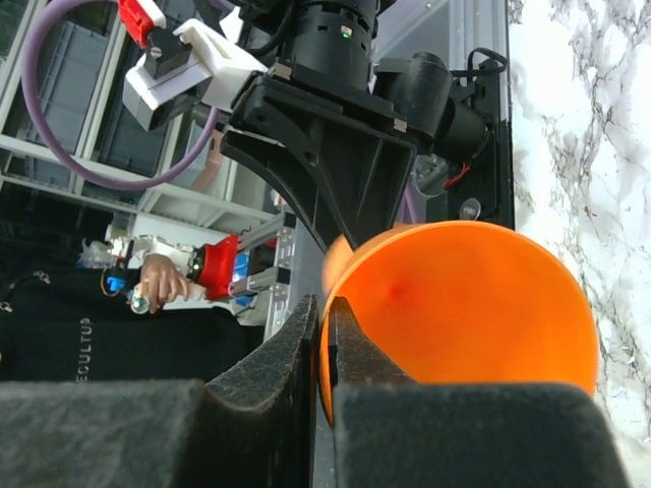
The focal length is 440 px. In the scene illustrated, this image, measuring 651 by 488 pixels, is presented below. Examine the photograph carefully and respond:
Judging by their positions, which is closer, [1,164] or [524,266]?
[524,266]

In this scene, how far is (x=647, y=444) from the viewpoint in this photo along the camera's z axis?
0.30m

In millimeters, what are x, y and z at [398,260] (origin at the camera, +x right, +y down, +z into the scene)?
(27, 6, 160)

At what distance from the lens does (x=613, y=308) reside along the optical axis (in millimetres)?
339

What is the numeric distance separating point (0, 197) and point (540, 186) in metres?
2.69

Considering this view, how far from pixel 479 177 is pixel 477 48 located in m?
0.15

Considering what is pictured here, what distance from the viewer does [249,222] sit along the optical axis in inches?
89.05

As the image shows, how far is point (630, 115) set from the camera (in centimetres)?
36.2

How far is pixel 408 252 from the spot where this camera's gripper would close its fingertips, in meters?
0.03

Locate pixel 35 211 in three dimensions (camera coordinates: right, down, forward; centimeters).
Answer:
(-166.7, -18.4, 259.0)

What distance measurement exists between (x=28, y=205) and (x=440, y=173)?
107.99 inches

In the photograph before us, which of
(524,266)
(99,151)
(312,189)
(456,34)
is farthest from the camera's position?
(99,151)

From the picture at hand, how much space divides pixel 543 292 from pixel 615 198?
0.28 metres

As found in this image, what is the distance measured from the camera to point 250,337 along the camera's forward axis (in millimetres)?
1238

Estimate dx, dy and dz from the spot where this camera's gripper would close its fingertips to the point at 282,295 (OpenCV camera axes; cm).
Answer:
(-8.5, 8.1, 72.7)

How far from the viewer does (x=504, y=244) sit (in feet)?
0.47

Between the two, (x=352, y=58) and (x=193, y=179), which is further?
(x=193, y=179)

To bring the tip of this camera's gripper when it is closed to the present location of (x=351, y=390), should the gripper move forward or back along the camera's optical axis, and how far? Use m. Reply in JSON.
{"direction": "back", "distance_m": 0.116}

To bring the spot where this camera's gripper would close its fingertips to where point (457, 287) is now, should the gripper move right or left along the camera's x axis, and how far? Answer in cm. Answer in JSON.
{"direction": "right", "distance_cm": 4.7}

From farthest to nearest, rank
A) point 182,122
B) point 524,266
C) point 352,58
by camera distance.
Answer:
1. point 182,122
2. point 352,58
3. point 524,266

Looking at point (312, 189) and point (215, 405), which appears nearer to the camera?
point (215, 405)

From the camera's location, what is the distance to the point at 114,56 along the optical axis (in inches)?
78.87

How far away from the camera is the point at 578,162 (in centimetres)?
39.5

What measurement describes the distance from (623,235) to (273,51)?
307 mm

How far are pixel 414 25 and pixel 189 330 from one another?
0.88 metres

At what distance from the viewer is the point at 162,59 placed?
227 millimetres

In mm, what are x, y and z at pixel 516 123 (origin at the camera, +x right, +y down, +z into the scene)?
(207, -131, 468)
